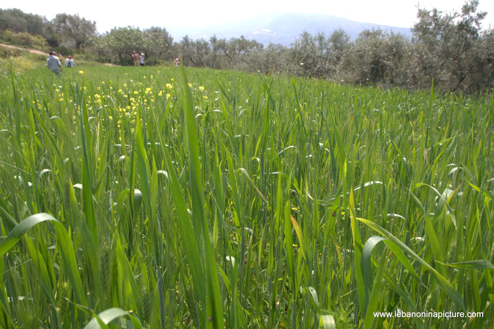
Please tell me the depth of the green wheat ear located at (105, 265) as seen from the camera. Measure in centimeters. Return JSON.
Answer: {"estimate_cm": 51.5}
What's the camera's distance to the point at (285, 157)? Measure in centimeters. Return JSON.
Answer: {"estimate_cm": 57.6}
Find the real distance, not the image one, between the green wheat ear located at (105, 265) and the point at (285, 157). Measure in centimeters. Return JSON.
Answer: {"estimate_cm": 33.0}
